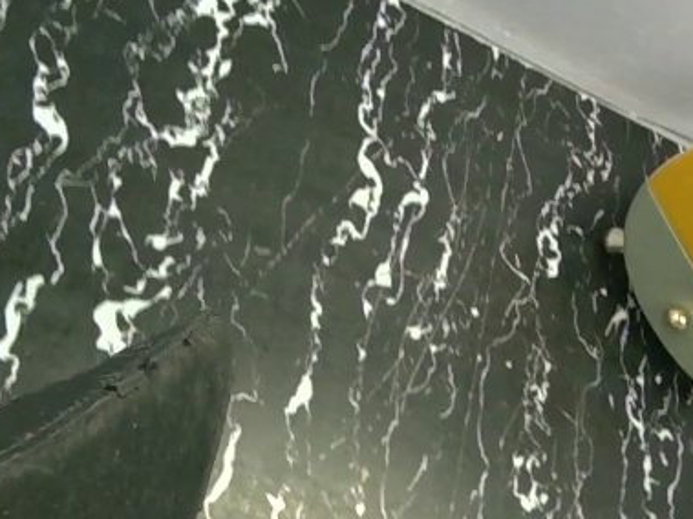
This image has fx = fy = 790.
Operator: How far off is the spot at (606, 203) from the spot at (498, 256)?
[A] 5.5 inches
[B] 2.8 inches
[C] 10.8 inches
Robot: A
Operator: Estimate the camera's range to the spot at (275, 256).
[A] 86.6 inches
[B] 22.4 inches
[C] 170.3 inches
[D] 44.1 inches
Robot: B
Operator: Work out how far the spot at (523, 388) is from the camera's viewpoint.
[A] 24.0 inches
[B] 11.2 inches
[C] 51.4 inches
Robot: A
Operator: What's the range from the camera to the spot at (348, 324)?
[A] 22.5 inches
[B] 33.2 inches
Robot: A
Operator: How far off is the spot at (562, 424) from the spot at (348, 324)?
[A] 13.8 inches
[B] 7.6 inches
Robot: B
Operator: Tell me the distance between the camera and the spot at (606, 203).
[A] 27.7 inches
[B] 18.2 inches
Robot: A
